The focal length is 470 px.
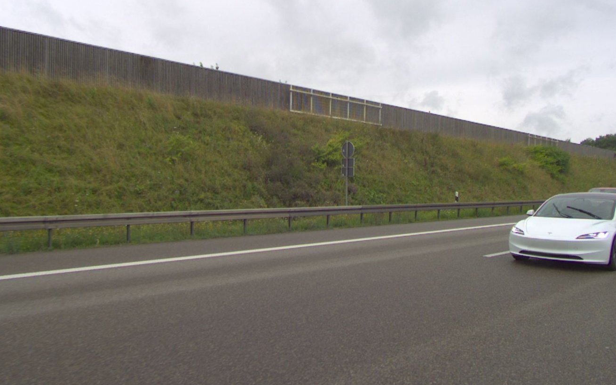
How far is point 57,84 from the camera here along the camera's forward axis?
20.6m

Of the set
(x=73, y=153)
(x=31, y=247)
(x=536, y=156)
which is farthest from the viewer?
(x=536, y=156)

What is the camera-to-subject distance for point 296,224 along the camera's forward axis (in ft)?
57.4

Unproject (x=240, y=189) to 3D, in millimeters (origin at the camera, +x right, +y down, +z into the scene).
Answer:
(-3011, -131, 20485)

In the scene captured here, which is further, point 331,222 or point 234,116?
point 234,116

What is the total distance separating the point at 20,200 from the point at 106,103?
27.3 ft

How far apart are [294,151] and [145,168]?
9.16 meters

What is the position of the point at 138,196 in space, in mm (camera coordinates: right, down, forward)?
(-6373, 143, 17119)

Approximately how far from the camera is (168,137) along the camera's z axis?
21299mm

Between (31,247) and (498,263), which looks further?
(31,247)

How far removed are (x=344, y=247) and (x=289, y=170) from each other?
12.2 metres

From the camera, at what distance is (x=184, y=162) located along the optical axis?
2019cm

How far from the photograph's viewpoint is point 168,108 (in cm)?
2356

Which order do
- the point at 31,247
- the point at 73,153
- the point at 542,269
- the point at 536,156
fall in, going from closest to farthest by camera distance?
the point at 542,269
the point at 31,247
the point at 73,153
the point at 536,156

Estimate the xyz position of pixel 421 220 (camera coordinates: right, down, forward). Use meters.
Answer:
(4.97, 1.18, 21.04)

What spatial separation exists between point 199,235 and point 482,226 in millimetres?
10745

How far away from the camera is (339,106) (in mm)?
36462

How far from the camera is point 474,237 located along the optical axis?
1429cm

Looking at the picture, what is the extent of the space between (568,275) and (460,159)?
1277 inches

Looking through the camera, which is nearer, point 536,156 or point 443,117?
point 443,117

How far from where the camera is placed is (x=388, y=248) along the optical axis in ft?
37.6

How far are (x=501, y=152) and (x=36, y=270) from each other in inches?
1875

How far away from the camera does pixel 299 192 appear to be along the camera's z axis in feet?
72.4
